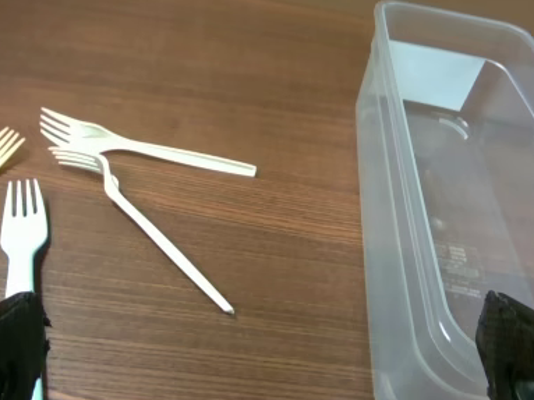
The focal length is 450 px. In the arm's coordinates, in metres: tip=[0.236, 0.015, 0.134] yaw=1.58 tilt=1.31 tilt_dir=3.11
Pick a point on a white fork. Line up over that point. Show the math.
White fork: pixel (66, 131)
Spot straight below the gripper: below the image
Offset right in the image ≈ -0.131 m
Offset up in the image ≈ 0.222 m
Image right, in the arm's axes = (cos(yaw), sin(yaw)) = (cos(1.58), sin(1.58)) = (-0.009, 1.000)
Image up, in the arm's axes = (-sin(yaw), cos(yaw)) = (-1.000, -0.009)
Move = offset right × image right + offset up × image up = -0.131 × (-0.009, 1.000) + 0.222 × (-1.000, -0.009) = (-0.221, -0.133) m
New position = tip + move = (0.236, 0.015) + (-0.221, -0.133) = (0.015, -0.118) m
Distance to move = √((-0.221)² + (-0.133)²) = 0.258 m
Lined up to begin with (within 0.02 m)? 0.258 ≥ 0.02, so no
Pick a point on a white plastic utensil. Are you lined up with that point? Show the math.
White plastic utensil: pixel (78, 159)
Spot straight below the gripper: below the image
Offset right in the image ≈ -0.112 m
Offset up in the image ≈ 0.193 m
Image right, in the arm's axes = (cos(yaw), sin(yaw)) = (cos(1.58), sin(1.58)) = (-0.009, 1.000)
Image up, in the arm's axes = (-sin(yaw), cos(yaw)) = (-1.000, -0.009)
Move = offset right × image right + offset up × image up = -0.112 × (-0.009, 1.000) + 0.193 × (-1.000, -0.009) = (-0.192, -0.114) m
New position = tip + move = (0.236, 0.015) + (-0.192, -0.114) = (0.044, -0.099) m
Distance to move = √((-0.192)² + (-0.114)²) = 0.223 m
Lined up (within 0.02 m)? 0.223 ≥ 0.02, so no
